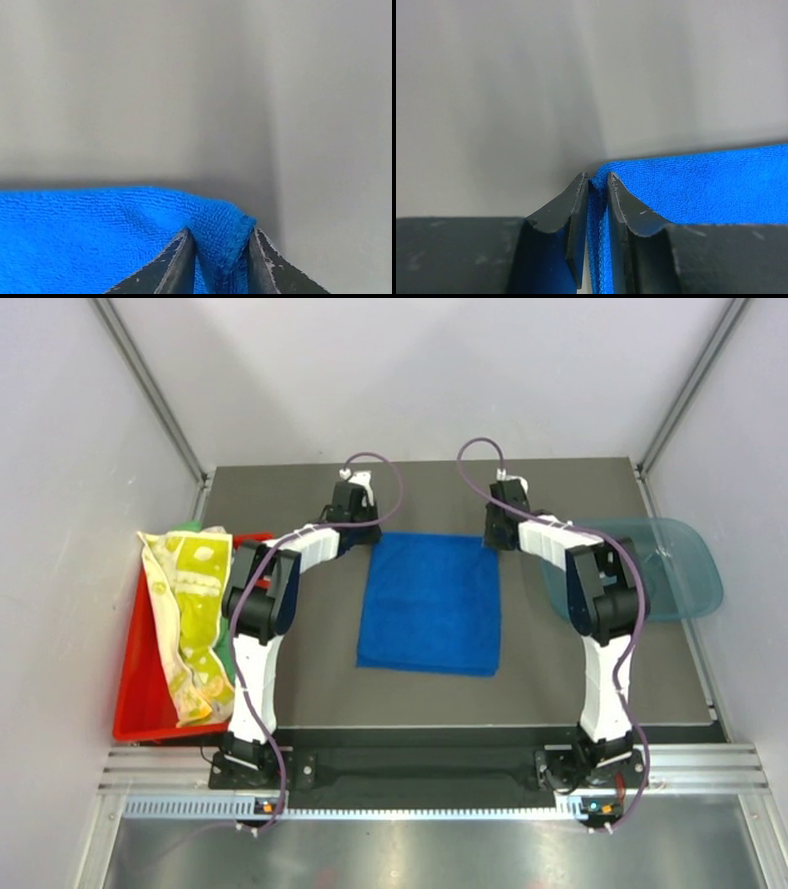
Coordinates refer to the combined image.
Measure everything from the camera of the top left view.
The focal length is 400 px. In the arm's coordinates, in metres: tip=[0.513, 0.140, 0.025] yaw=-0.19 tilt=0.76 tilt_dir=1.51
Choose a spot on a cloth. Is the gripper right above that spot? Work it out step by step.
Cloth: at (29, 240)
Going straight down, the gripper lands at: (220, 236)
Offset right in the image ≈ -0.078 m
Offset up in the image ≈ -0.005 m
Image right, in the arm's axes = (cos(yaw), sin(yaw)) = (cos(-0.19), sin(-0.19)) = (0.982, -0.189)
Image up, in the arm's axes = (-sin(yaw), cos(yaw)) = (0.189, 0.982)
Move = offset right * image right + offset up * image up = -0.078 * (0.982, -0.189) + (-0.005) * (0.189, 0.982) = (-0.078, 0.010) m
New position = tip + move = (0.513, 0.140) + (-0.078, 0.010) = (0.435, 0.150) m
Distance to move = sqrt((-0.078)^2 + 0.010^2) = 0.079 m
Lined up (within 0.02 m)? 0.079 >= 0.02, so no
